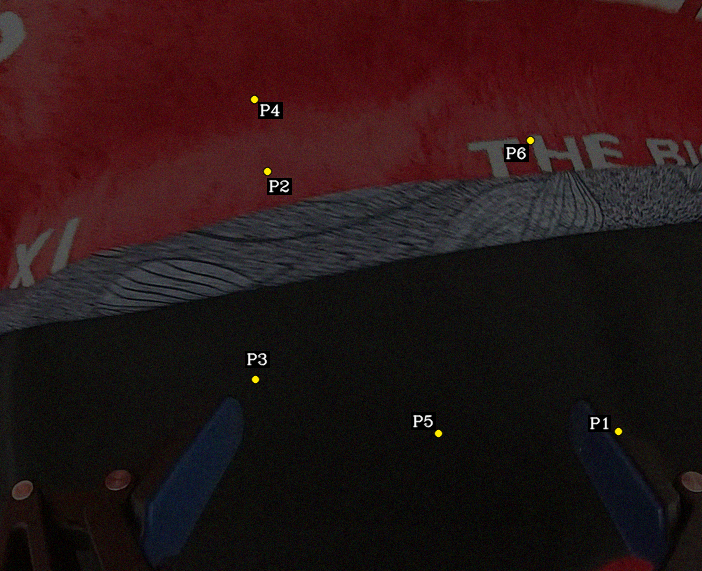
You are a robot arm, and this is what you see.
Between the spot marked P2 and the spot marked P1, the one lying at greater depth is the spot marked P2.
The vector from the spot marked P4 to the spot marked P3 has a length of 12.5cm.
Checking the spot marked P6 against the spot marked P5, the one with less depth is the spot marked P5.
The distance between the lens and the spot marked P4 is 16.5cm.
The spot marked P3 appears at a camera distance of 16.1cm.
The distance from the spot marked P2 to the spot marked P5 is 14.6cm.
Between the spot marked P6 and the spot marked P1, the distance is 15.5cm.
